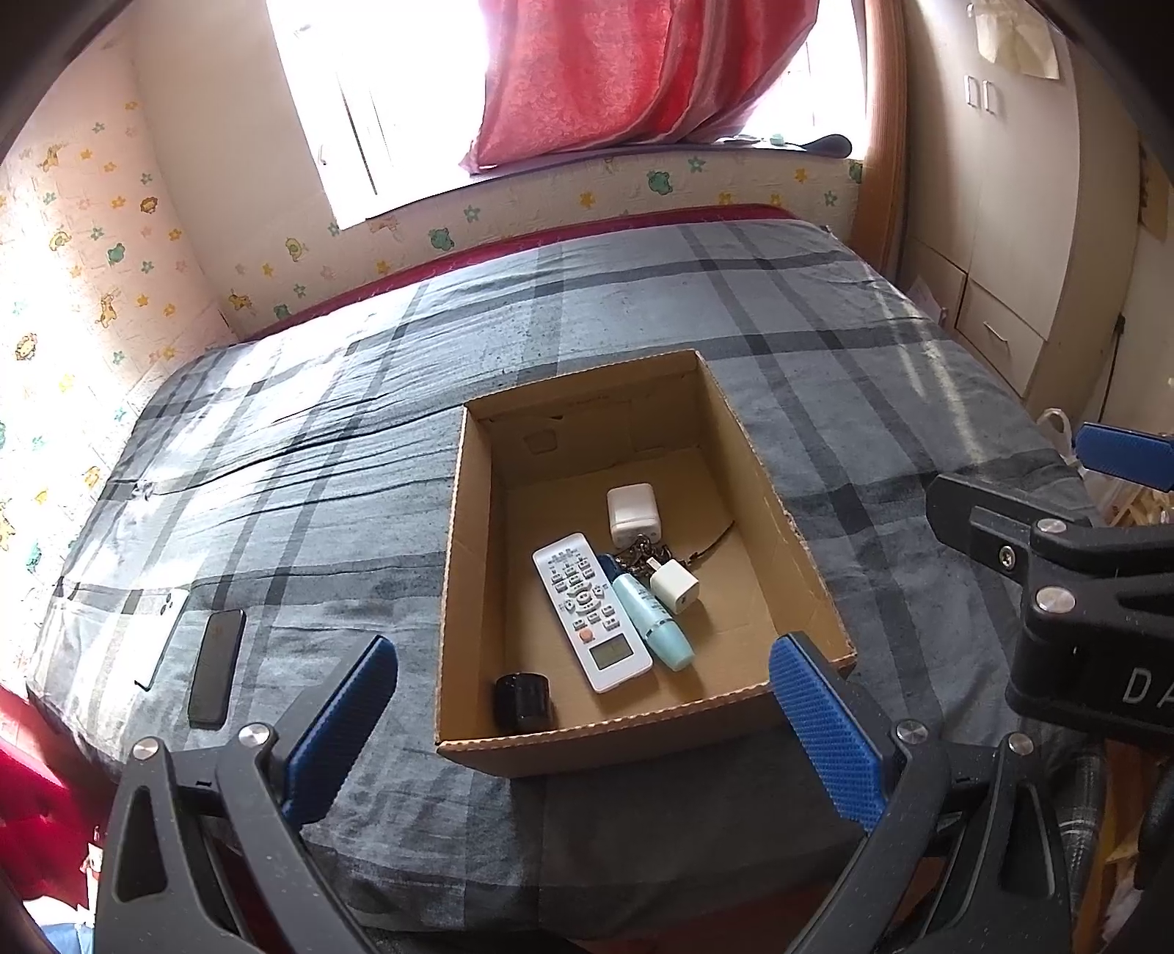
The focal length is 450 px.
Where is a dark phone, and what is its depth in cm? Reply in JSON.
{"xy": [221, 634], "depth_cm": 40.2}
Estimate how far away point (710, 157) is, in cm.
102.4
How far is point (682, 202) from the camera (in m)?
1.146
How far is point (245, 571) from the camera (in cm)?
46.8
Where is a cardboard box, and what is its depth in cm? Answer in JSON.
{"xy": [544, 448], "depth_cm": 44.1}
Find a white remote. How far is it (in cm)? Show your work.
Location: (609, 647)
Edge pixels: (562, 625), (616, 598)
Span in the image = √((616 − 562)² + (625 − 598)²) = 60 px
True span ≈ 4.6 cm
Depth = focal length × true span ÷ span in the image = 450 × 4.6 ÷ 60 = 34.5 cm
